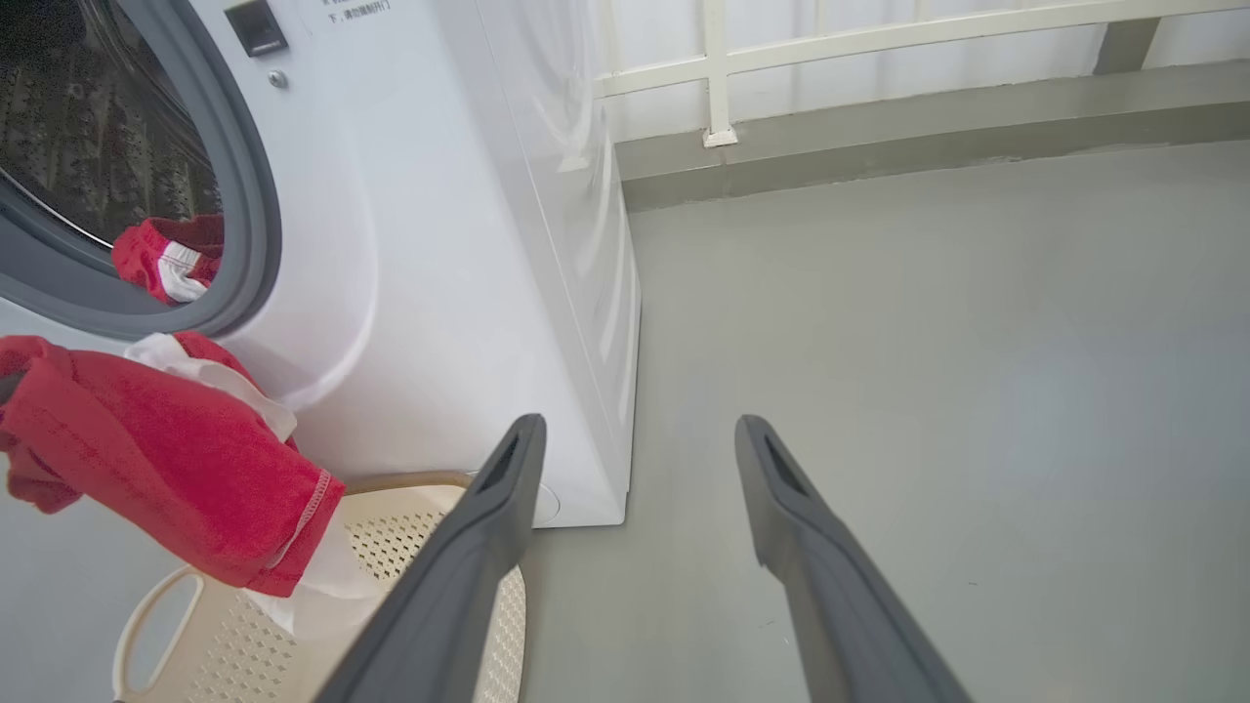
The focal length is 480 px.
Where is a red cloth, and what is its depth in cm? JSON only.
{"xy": [128, 435], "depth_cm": 24.2}
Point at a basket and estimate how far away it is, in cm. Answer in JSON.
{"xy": [231, 662], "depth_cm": 40.0}
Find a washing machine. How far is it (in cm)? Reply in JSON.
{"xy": [423, 299], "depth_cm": 29.8}
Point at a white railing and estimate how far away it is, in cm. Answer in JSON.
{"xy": [709, 66], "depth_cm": 93.5}
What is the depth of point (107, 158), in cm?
49.0
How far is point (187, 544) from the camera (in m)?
0.256
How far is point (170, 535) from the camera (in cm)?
25.2
